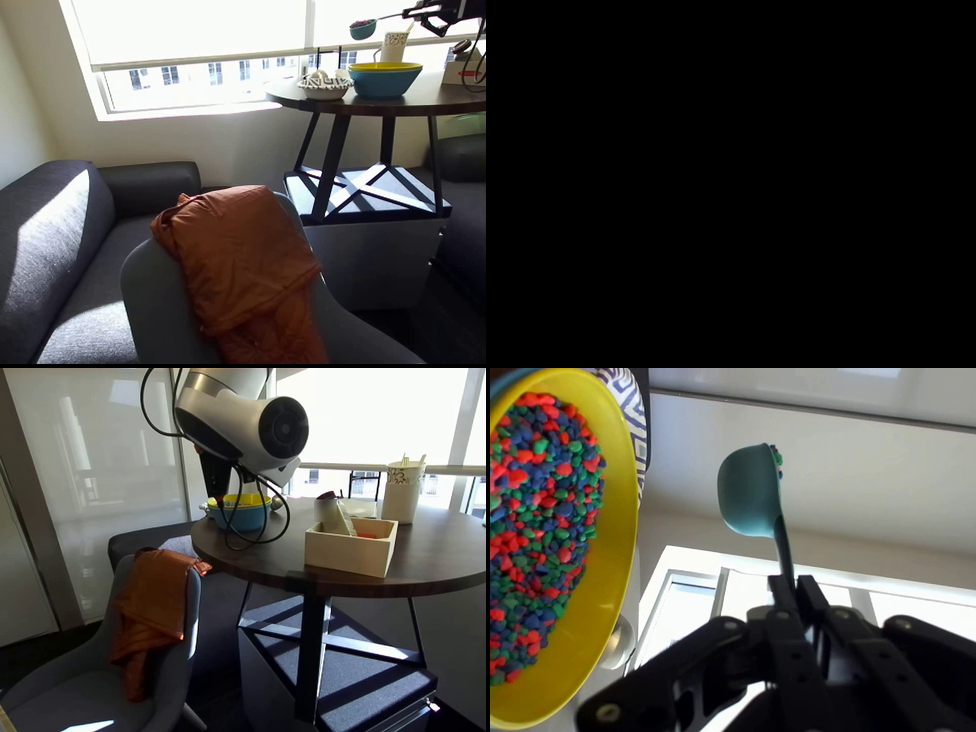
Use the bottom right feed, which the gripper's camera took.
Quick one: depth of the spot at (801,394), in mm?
Approx. 1492 mm

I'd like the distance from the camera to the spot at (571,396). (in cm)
Approx. 19.8 cm

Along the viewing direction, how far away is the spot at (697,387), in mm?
Approx. 1547 mm

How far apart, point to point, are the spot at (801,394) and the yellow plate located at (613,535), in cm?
Approx. 140.0 cm

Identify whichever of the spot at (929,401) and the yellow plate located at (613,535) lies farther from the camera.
The spot at (929,401)

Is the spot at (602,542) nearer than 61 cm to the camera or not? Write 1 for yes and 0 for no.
1

